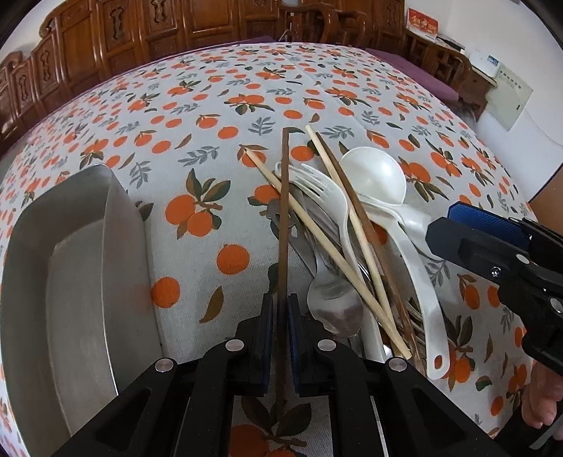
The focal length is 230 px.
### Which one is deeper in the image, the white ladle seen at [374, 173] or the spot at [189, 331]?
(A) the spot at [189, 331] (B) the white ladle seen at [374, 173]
B

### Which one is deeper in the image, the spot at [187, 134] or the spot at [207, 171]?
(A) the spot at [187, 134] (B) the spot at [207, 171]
A

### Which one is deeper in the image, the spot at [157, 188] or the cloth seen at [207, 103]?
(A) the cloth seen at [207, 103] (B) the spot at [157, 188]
A

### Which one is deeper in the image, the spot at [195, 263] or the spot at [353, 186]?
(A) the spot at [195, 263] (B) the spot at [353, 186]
B

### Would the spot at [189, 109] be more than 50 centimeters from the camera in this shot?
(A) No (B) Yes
A

